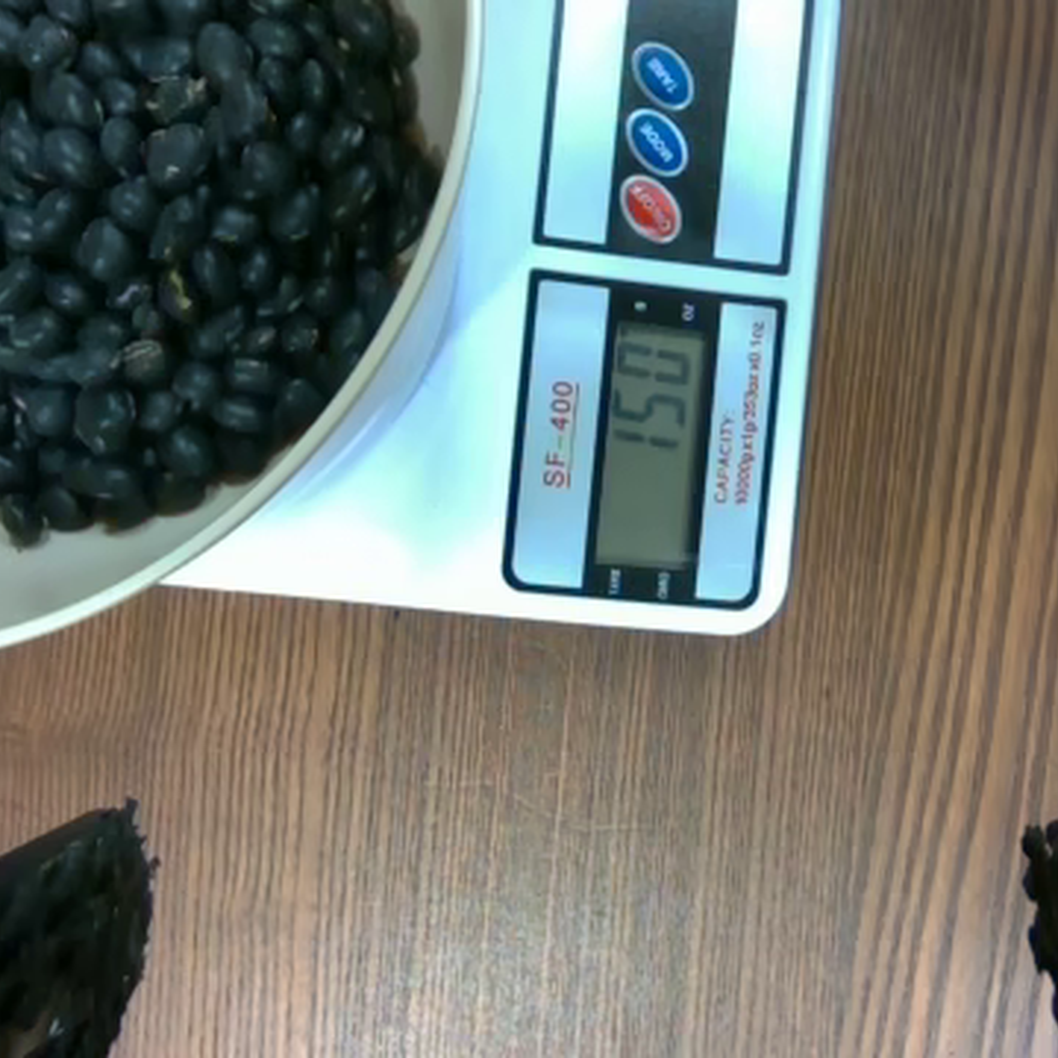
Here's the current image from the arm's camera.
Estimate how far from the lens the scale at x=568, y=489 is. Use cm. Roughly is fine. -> 20 centimetres
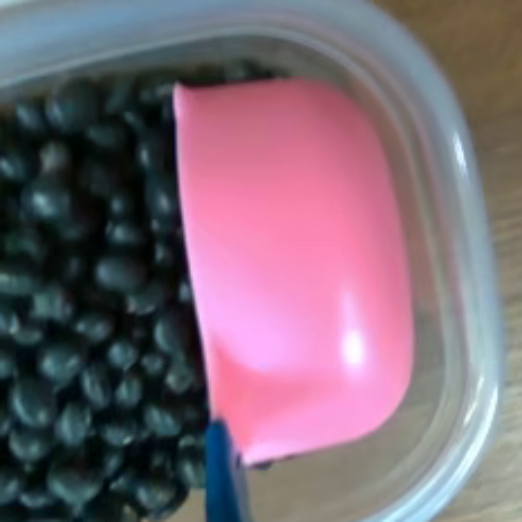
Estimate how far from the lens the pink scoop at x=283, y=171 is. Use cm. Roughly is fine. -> 12 centimetres
